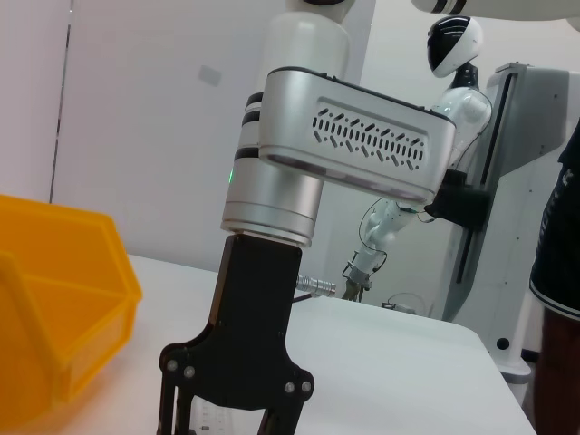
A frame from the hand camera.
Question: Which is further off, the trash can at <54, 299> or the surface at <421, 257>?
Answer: the surface at <421, 257>

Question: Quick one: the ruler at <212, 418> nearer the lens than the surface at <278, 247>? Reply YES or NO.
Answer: NO

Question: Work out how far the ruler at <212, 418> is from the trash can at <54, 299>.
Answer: 15.6 cm

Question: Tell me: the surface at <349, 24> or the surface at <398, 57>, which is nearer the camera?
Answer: the surface at <349, 24>

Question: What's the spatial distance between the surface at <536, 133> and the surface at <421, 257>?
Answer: 66.4 cm

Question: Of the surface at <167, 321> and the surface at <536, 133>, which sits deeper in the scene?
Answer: the surface at <536, 133>

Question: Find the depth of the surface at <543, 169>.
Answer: 183.0 cm

